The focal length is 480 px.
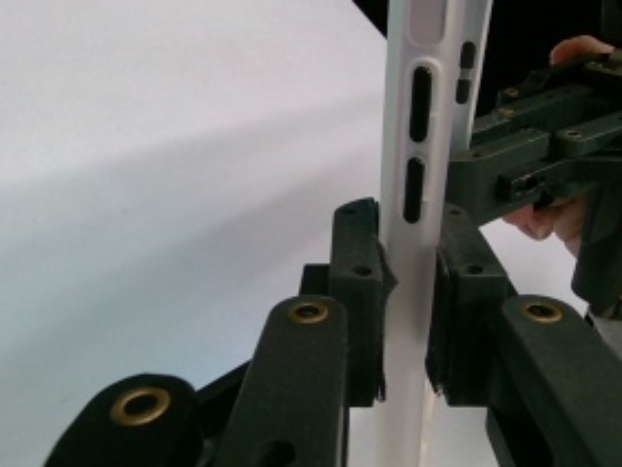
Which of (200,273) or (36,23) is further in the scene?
(36,23)

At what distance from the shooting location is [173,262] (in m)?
0.238

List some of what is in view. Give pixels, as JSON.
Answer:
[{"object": "case", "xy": [412, 268]}]

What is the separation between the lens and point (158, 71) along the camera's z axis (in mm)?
308

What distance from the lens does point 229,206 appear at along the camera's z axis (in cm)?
27.6

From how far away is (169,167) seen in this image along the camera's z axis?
10.62 inches

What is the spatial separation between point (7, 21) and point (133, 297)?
0.547ft

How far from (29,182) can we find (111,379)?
9.5cm

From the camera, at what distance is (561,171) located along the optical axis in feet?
0.465

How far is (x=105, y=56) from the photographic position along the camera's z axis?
29.1 centimetres

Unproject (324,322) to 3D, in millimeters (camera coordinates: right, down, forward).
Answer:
(2, 14, 73)

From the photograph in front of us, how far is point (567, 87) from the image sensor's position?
18.2 cm

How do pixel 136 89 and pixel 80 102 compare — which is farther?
pixel 136 89

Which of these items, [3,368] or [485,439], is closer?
[3,368]

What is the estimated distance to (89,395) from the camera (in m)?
0.187

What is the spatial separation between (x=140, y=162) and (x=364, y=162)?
0.567 ft

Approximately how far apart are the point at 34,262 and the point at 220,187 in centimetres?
10.3

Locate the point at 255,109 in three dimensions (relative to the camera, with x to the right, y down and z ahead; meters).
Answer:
(-0.037, -0.085, 0.338)
